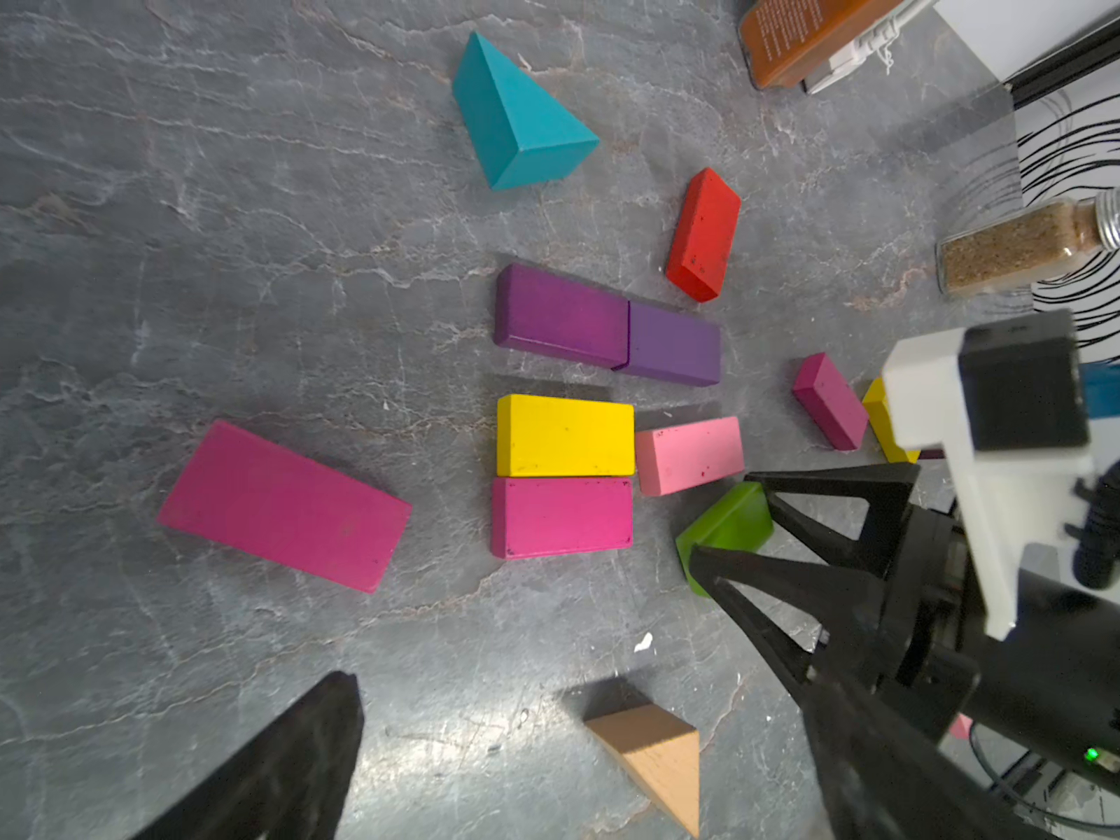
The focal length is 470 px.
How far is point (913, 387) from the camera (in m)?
0.145
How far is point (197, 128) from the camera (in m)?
0.146
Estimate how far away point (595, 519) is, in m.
0.196
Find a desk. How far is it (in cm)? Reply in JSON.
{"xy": [131, 218], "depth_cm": 13.6}
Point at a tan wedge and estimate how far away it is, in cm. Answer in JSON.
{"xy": [656, 757], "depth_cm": 18.5}
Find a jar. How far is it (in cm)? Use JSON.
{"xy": [1017, 246], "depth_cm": 38.6}
